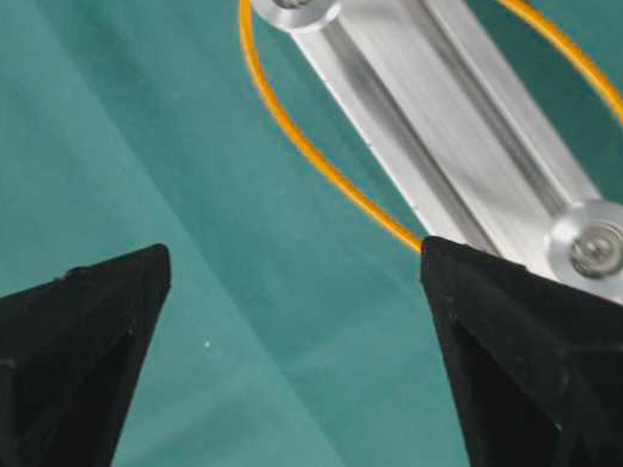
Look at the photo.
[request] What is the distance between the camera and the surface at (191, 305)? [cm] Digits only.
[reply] 36.0
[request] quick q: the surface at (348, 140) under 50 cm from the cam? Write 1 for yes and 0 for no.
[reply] 1
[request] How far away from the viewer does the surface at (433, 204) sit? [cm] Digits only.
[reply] 30.8
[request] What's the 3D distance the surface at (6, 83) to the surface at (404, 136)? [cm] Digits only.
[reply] 18.8
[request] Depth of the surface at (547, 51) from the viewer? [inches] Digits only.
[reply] 12.4
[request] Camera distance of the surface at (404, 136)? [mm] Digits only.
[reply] 308
